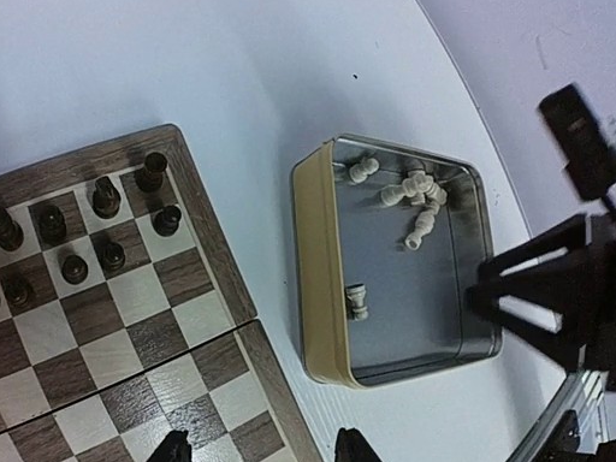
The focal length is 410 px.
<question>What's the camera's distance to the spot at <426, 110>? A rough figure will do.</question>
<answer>About 45 centimetres.</answer>
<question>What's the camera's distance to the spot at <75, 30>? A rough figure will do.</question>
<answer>About 26 centimetres.</answer>
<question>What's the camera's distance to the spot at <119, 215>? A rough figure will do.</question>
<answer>About 23 centimetres.</answer>
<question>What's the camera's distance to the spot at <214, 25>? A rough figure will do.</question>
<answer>About 33 centimetres.</answer>
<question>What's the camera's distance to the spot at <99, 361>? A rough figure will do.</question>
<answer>About 21 centimetres.</answer>
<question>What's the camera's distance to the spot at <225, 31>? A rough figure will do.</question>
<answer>About 33 centimetres.</answer>
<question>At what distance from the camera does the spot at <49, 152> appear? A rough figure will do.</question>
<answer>About 24 centimetres.</answer>
